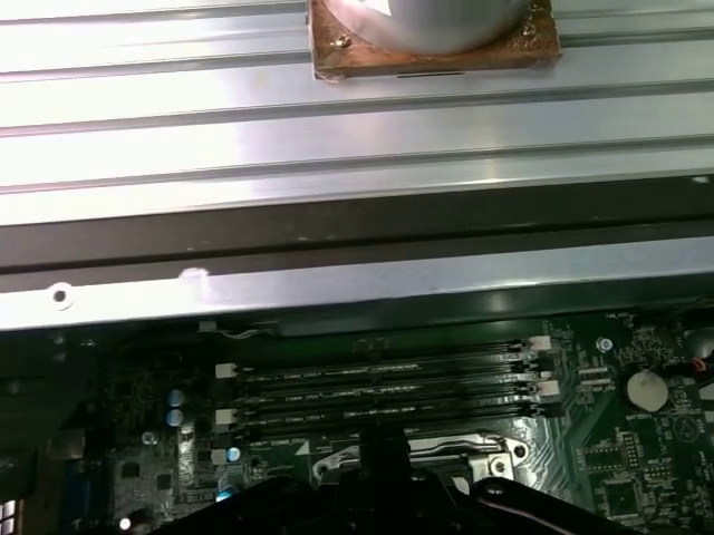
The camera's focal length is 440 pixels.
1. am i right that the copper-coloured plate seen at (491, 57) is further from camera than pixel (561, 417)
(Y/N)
Y.
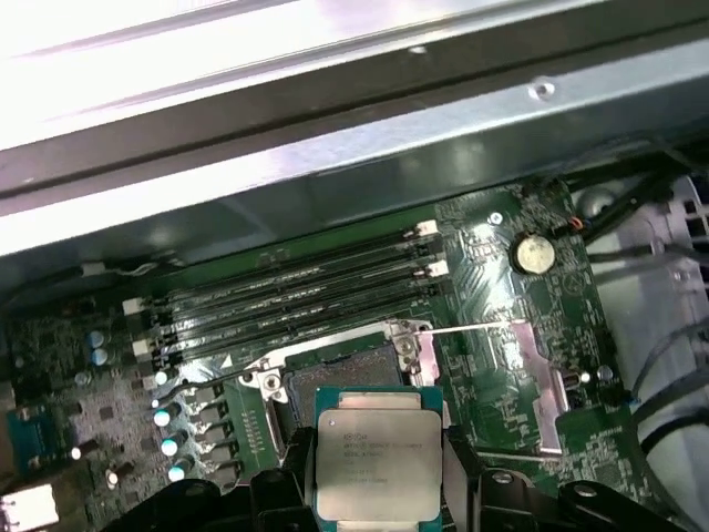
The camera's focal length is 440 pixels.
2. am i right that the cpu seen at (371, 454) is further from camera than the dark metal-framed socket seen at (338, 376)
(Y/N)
N.
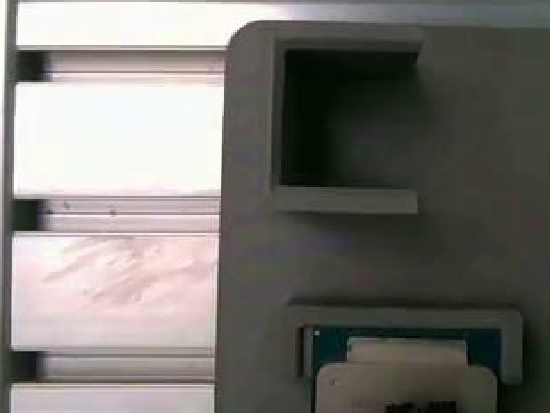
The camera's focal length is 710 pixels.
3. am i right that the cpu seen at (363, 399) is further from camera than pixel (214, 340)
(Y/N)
N.
